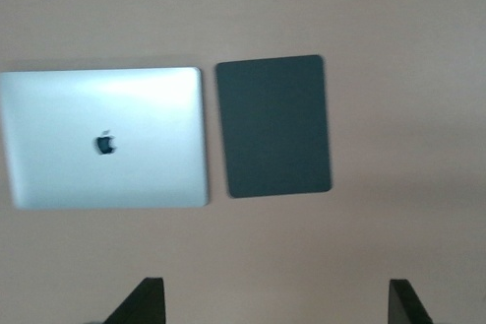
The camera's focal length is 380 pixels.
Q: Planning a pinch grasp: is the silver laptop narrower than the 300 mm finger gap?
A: yes
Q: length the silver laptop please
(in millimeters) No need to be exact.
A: 312 mm
